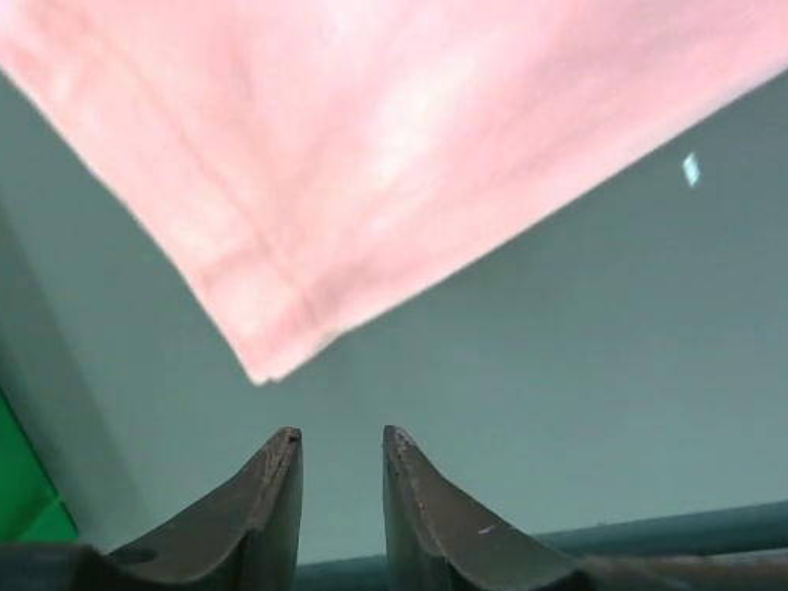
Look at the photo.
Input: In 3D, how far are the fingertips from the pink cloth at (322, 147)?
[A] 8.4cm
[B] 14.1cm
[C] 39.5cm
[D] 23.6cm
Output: A
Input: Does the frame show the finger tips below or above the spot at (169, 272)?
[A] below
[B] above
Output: A
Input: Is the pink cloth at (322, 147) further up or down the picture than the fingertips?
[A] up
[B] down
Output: A
